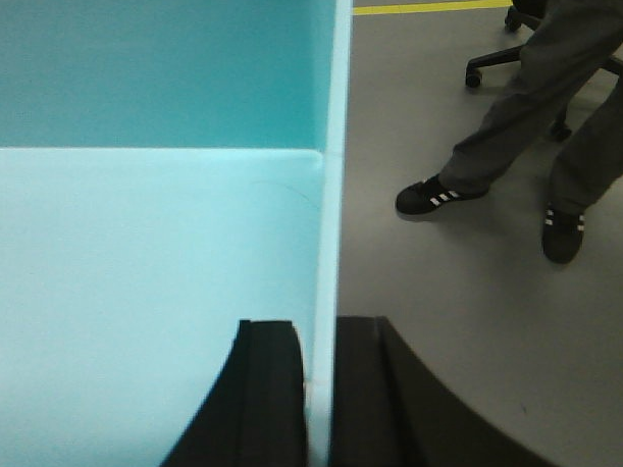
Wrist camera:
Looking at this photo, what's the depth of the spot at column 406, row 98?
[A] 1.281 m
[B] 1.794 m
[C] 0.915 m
B

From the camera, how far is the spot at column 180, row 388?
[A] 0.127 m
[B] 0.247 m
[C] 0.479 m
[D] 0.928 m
B

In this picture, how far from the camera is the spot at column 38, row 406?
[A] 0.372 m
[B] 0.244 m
B

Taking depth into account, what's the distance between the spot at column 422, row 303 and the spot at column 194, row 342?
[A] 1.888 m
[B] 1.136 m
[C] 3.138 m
B

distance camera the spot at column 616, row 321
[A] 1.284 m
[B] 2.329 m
A

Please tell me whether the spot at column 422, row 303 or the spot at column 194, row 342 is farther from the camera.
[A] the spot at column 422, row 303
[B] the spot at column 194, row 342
A

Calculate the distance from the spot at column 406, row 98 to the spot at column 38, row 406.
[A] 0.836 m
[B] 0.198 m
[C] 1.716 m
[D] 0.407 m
C

